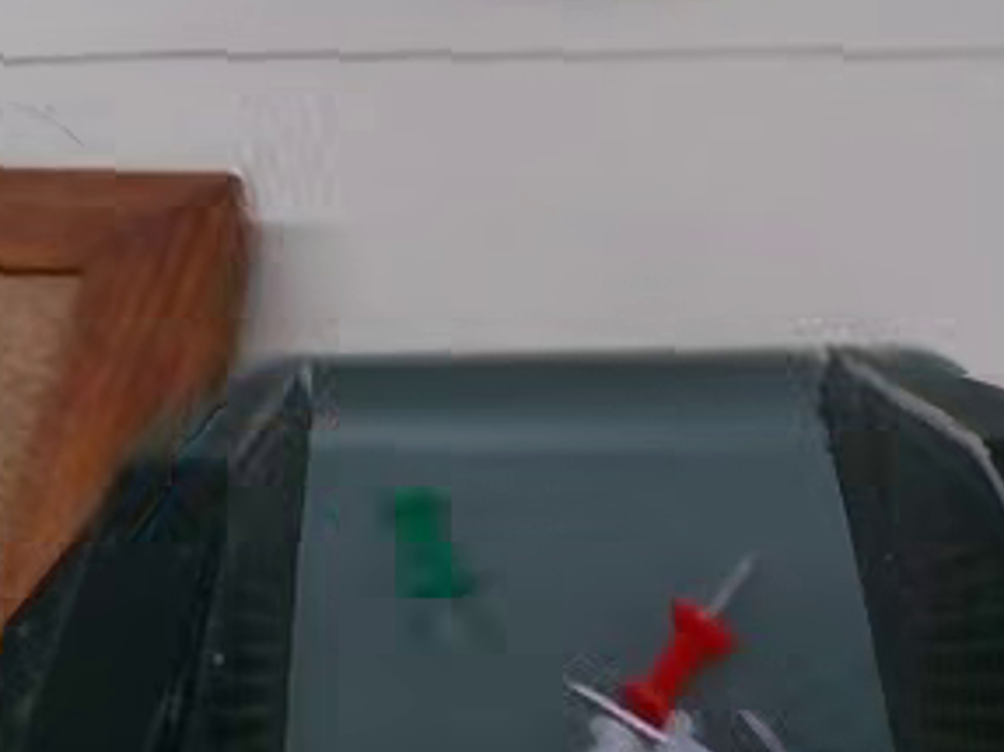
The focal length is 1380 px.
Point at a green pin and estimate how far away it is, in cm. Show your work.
Location: (432, 575)
Endpoints: (428, 491), (440, 599)
Size in pixels = √((440 − 428)² + (599 − 491)²) = 109 px
Physical size ≈ 1.4 cm
Depth = focal length × physical size ÷ size in pixels = 1380 × 1.4 ÷ 109 = 17.7 cm
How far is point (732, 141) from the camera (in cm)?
22.9
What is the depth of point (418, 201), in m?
0.217
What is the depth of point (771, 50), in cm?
24.6
